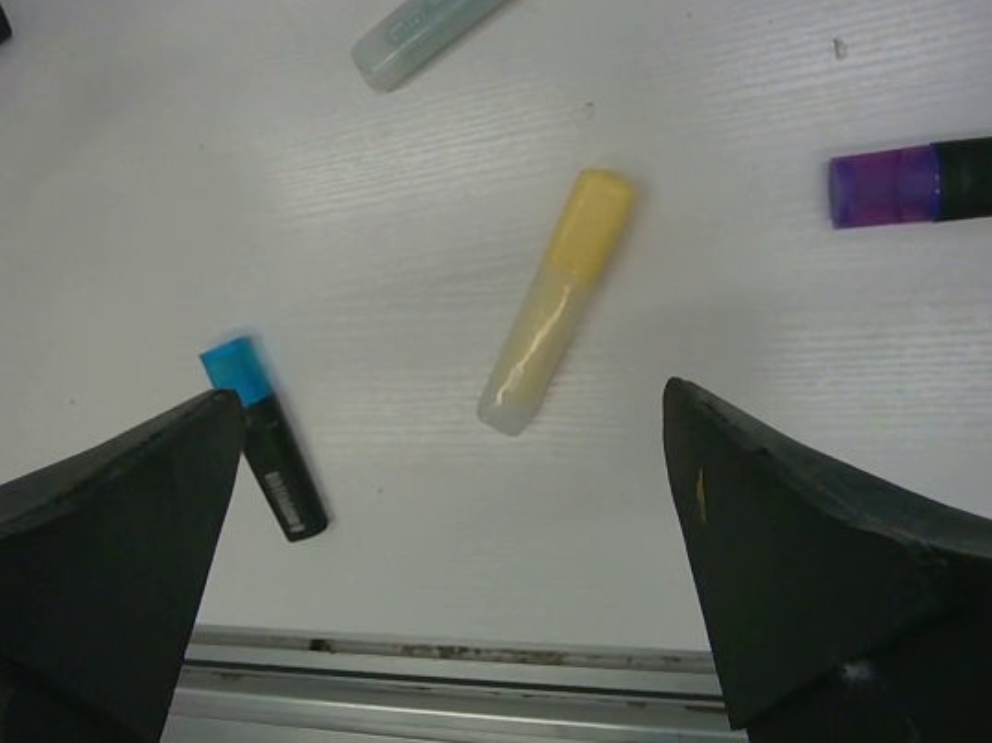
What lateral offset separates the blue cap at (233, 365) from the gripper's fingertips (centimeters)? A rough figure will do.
left by 11

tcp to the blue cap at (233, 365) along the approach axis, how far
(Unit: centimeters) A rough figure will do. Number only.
12

